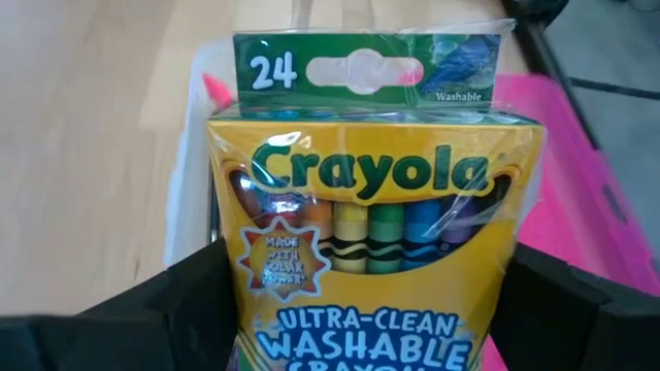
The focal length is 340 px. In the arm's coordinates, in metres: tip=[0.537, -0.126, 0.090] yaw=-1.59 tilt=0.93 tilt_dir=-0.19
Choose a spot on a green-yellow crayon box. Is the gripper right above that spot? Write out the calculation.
Green-yellow crayon box: pixel (372, 206)
Spot straight below the gripper: (361, 242)
Offset right in the picture ≈ -0.010 m (as if seen from straight overhead; perspective puts the point's pixel right of the landing spot)
Offset up in the picture ≈ -0.008 m (as if seen from straight overhead; perspective puts the point's pixel above the landing spot)
Picture right, in the arm's axes = (cos(yaw), sin(yaw)) = (cos(-1.59), sin(-1.59)) = (-0.019, -1.000)
Picture up, in the arm's axes = (-sin(yaw), cos(yaw)) = (1.000, -0.019)
Move = offset right * picture right + offset up * picture up = -0.010 * (-0.019, -1.000) + (-0.008) * (1.000, -0.019) = (-0.008, 0.010) m
Target = tip + move = (0.537, -0.126) + (-0.008, 0.010) = (0.529, -0.116) m
Length of the move = sqrt((-0.008)^2 + 0.010^2) = 0.013 m
Lined up (within 0.02 m)? 0.013 < 0.02, so yes
